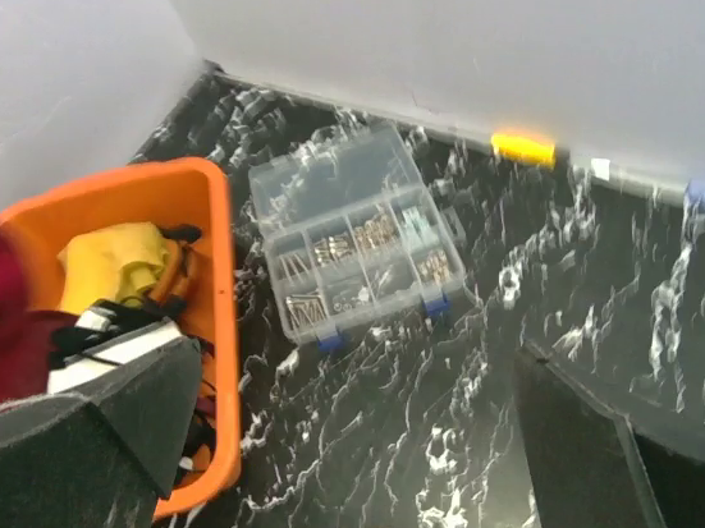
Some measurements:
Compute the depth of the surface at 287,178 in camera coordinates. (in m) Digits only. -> 0.735
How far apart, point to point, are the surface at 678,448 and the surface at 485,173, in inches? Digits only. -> 25.2
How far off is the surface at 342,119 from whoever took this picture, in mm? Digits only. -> 779
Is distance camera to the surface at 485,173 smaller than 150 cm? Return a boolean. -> True
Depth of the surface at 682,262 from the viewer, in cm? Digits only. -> 56.6
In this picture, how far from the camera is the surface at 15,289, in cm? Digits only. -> 24.8
